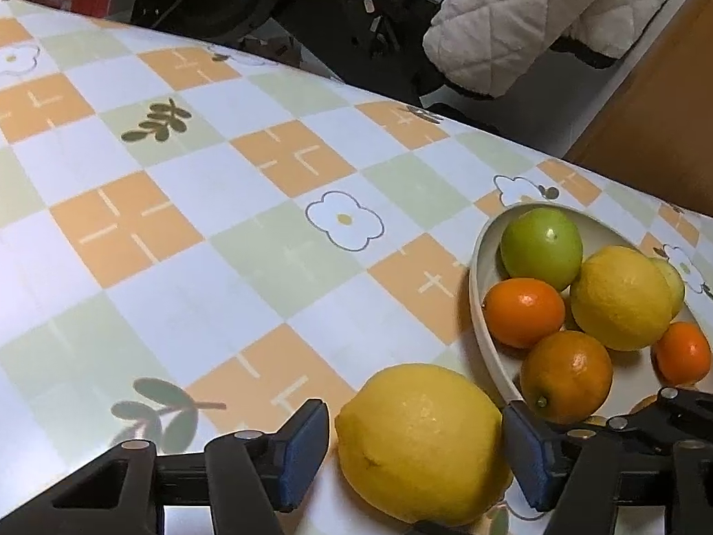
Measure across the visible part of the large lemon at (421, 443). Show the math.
True size ≈ 5.2 cm
Opposite edges: (411, 363), (431, 520)
Apparent size = sqrt((431 - 411)^2 + (520 - 363)^2) = 158 px
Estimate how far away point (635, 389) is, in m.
0.286
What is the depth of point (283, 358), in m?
0.205
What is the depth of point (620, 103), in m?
0.595
